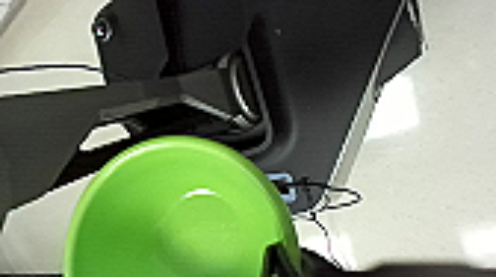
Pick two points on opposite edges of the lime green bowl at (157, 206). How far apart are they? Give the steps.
Actual span ≈ 12.6 cm
Edges: (78, 206), (284, 206)
Span in pixels = 284 - 78 = 206 px
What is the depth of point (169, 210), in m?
0.190
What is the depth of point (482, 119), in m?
0.592
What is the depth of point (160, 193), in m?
0.184
